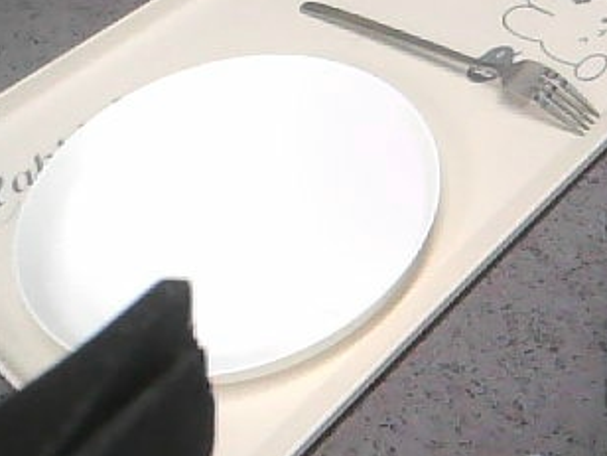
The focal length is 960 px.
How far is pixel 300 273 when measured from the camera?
412 millimetres

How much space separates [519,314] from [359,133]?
0.124 m

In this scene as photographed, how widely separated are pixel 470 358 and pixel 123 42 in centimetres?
28.5

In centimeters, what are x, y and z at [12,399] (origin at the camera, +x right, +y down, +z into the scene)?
(-2.4, 1.4, 8.7)

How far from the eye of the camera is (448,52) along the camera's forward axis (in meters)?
0.490

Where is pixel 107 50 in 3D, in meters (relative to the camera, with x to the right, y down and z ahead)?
(-0.108, -0.098, 0.545)

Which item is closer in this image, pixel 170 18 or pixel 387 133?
pixel 387 133

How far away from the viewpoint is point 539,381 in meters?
0.361

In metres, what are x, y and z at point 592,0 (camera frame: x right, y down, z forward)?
(0.155, -0.121, 0.499)

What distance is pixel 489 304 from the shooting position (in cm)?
38.7

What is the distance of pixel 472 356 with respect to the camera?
1.228 feet

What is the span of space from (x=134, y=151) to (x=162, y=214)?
0.043 metres

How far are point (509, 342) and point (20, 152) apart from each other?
267 millimetres

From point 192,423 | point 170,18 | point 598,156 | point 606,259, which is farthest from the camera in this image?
point 170,18

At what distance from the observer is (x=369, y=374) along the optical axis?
1.209ft

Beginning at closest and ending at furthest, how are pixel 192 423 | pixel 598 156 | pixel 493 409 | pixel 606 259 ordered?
1. pixel 192 423
2. pixel 493 409
3. pixel 606 259
4. pixel 598 156

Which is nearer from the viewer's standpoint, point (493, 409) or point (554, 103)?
point (493, 409)

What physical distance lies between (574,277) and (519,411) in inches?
2.54

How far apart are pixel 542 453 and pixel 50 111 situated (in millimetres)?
313

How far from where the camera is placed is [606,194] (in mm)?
412

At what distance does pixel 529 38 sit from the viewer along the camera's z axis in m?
0.488

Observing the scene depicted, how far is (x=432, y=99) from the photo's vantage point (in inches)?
18.60

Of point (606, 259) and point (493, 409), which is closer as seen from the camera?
point (493, 409)
